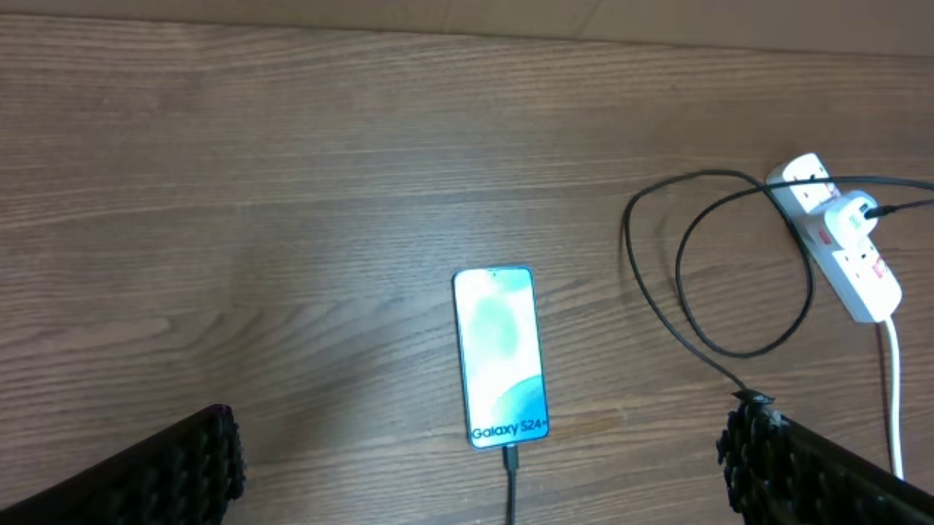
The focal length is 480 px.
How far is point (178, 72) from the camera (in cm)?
40.2
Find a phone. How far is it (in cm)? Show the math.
Location: (493, 290)
Edges: (492, 268), (510, 442)
Size in the image = √((510 − 492)² + (442 − 268)²) = 175 px
True size ≈ 15.7 cm
Distance from the camera = focal length × true size ÷ size in the image = 480 × 15.7 ÷ 175 = 43.1 cm
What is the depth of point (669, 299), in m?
0.492
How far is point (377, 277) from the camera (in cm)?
42.1
